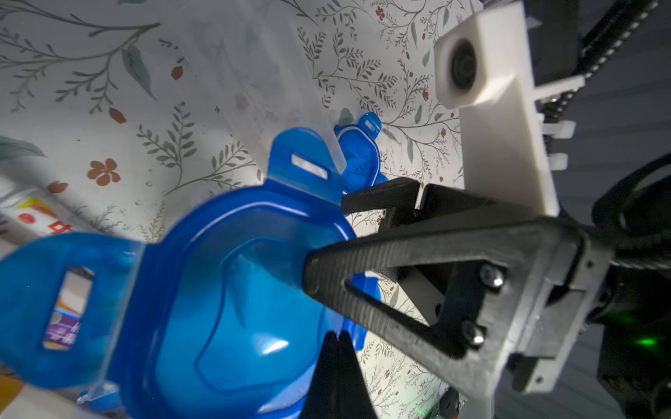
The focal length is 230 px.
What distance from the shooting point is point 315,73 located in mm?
247

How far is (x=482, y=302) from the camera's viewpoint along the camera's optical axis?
71mm

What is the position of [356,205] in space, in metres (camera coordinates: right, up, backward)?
(0.013, 0.002, -0.138)

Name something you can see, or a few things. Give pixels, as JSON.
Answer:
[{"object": "blue clip lid", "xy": [224, 290]}]

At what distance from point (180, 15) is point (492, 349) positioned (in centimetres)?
26.1

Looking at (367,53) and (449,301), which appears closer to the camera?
(449,301)

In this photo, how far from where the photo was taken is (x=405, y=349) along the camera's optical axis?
0.079m

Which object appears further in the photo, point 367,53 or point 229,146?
point 367,53

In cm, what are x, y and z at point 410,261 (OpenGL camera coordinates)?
(2.4, -1.5, -7.4)

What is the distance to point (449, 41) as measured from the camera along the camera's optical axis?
0.098m

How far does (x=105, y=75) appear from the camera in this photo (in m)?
0.154

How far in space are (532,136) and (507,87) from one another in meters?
0.019

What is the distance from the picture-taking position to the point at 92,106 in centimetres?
15.2

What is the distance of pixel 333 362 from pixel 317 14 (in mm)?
290

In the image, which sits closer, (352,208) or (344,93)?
(352,208)

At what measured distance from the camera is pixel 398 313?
0.082 m

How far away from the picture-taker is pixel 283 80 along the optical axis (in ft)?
0.745

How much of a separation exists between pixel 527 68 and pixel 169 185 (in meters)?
0.218
